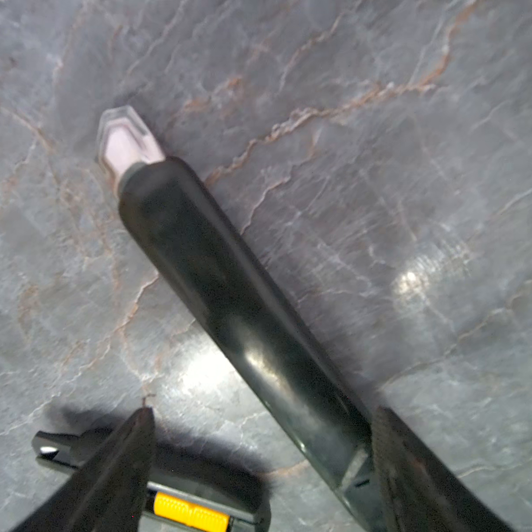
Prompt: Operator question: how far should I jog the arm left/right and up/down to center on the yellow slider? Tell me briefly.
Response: Jog 3.9 cm left and 6.4 cm down.

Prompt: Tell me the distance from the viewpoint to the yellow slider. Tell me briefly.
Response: Maybe 13.3 cm.

